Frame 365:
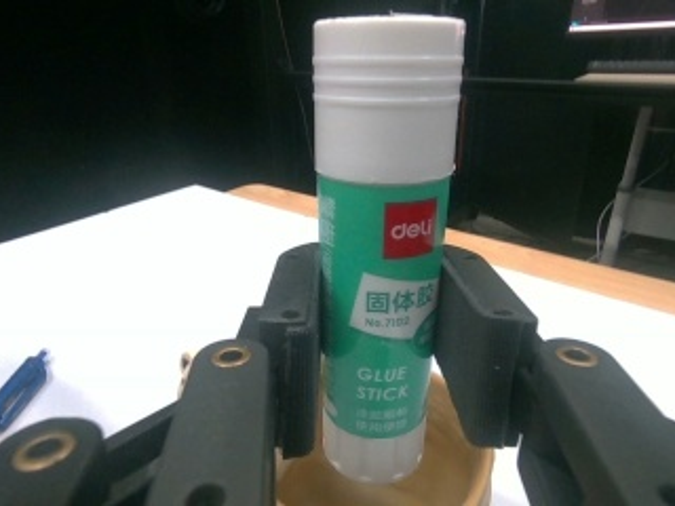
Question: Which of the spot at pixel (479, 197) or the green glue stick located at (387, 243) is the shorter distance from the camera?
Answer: green glue stick located at (387, 243)

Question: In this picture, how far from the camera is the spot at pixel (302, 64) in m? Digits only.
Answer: 1.381

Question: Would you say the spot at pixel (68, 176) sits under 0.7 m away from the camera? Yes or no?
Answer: No

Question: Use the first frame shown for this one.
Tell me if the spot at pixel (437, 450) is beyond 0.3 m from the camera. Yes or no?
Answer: No

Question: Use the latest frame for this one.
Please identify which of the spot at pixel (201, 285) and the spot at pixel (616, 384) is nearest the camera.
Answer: spot at pixel (616, 384)

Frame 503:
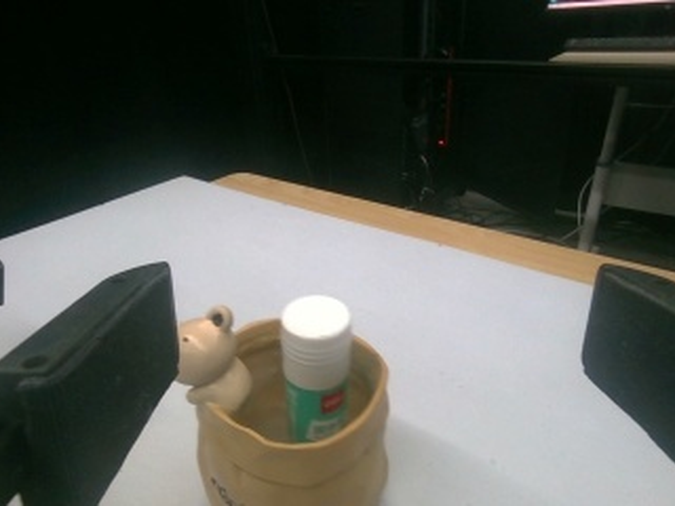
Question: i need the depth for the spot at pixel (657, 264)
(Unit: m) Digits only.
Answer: 1.635

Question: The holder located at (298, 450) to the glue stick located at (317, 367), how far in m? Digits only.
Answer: 0.028

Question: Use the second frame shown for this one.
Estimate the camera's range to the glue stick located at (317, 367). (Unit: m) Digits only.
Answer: 0.162

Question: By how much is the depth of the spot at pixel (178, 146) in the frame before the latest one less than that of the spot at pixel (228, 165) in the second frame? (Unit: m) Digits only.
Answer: 0.224

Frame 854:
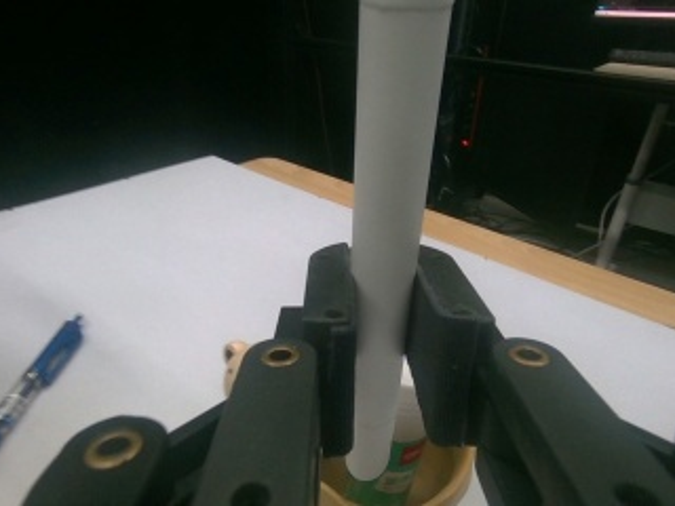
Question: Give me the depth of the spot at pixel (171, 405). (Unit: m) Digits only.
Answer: 0.251

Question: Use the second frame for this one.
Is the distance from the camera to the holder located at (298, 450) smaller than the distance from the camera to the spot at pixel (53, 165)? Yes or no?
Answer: Yes

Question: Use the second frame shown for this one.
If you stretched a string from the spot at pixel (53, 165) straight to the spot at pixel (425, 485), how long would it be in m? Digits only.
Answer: 1.080

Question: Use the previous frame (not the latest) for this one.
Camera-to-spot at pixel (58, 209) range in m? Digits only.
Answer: 1.029

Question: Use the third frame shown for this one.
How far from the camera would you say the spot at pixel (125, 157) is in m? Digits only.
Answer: 1.095

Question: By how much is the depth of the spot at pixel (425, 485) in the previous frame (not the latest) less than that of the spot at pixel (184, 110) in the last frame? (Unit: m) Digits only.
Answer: 0.966

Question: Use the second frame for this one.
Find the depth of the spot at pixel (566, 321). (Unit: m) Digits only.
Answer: 0.326

